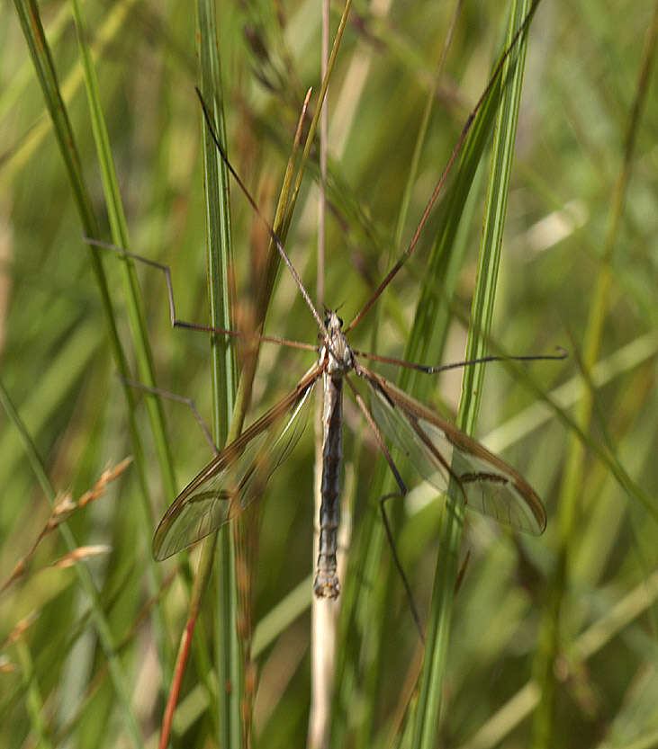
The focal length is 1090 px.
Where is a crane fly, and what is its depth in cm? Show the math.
Position in the image: (396, 424)
Opposite edges: (191, 481), (515, 470)
Apparent size = √((515 - 191)² + (481 - 470)²) = 324 px
Actual size ≈ 2.5 cm
Depth = focal length · actual size / apparent size = 1090 · 2.5 / 324 = 8.4 cm
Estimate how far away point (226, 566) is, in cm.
7.8
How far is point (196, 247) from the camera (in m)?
0.116
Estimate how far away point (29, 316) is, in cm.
12.1
